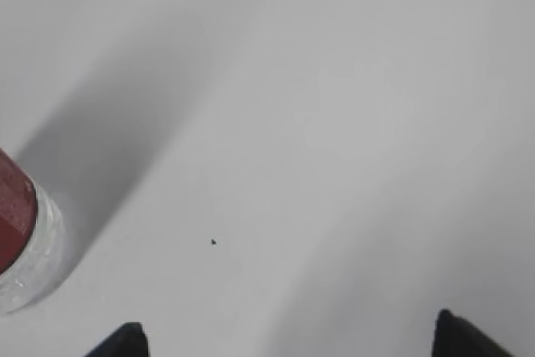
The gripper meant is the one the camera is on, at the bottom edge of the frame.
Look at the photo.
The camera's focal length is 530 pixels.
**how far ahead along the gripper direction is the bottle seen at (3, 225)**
about 8.4 cm

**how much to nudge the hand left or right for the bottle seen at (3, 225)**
left by 10.3 cm

